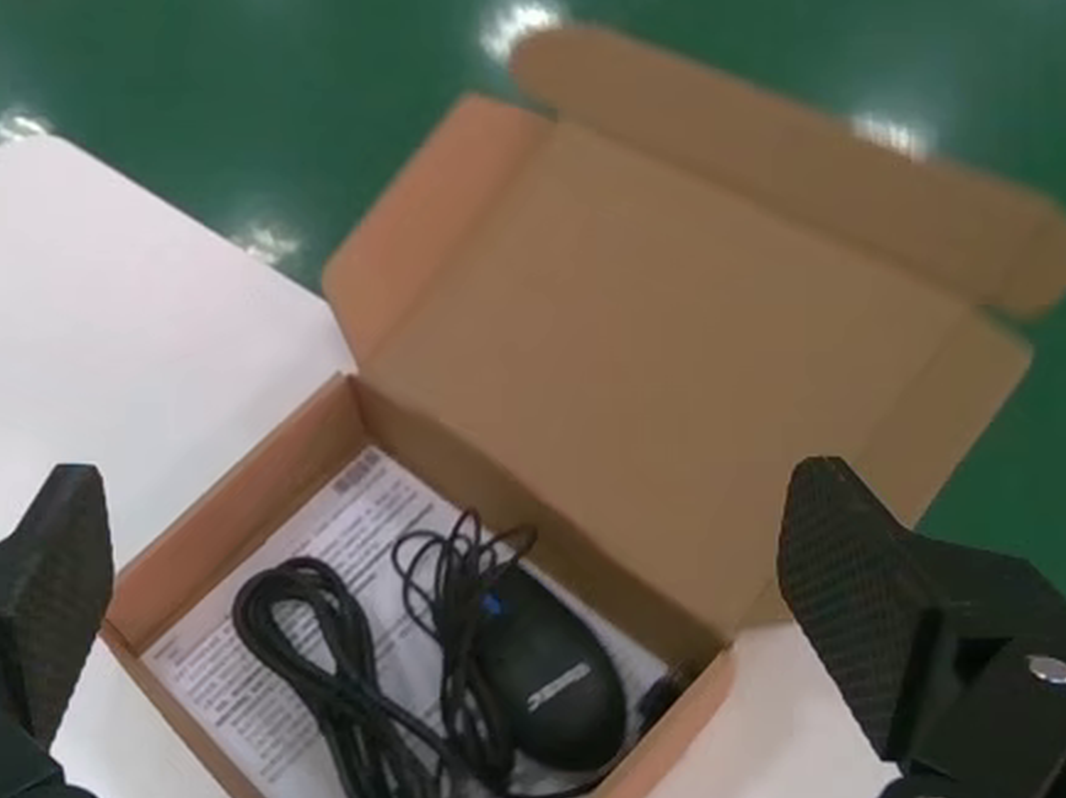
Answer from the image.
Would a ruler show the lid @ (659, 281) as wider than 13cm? Yes
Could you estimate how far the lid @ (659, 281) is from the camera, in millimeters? About 498mm from the camera.
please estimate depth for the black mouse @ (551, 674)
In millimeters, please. Roughly 462mm.
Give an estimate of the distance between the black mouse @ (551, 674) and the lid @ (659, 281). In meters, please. 0.187m
